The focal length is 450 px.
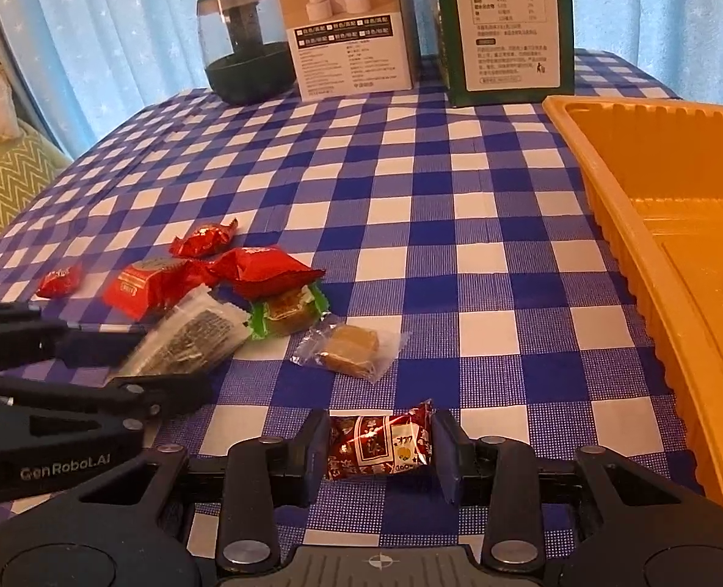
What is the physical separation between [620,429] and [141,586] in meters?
0.174

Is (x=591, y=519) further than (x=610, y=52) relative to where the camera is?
No

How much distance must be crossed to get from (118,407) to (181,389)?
40mm

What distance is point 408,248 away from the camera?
265 millimetres

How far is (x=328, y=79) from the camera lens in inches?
19.15

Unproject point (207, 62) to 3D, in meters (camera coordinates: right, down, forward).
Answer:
(-0.210, -0.314, 0.541)

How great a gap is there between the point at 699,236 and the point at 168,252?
36.0 centimetres

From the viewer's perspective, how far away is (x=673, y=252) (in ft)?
0.725

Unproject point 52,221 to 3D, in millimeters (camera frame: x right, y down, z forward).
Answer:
(-333, -80, 409)

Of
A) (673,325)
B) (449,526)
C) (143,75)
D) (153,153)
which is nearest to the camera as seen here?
(673,325)

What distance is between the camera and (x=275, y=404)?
199 millimetres

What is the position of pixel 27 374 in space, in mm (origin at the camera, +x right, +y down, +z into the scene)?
(-224, 51, 243)

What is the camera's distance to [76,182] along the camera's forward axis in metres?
0.488

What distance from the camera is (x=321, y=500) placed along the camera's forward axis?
162 mm

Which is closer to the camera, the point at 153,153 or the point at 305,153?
the point at 305,153

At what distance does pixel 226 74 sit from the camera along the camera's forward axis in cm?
51.8

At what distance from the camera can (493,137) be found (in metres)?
0.344

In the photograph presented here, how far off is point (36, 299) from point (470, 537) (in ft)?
1.181

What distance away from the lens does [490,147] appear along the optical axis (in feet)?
1.097

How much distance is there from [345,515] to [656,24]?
2.619 feet

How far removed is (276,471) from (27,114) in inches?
62.23

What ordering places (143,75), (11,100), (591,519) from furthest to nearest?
(11,100) > (143,75) > (591,519)

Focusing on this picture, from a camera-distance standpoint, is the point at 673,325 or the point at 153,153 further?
the point at 153,153
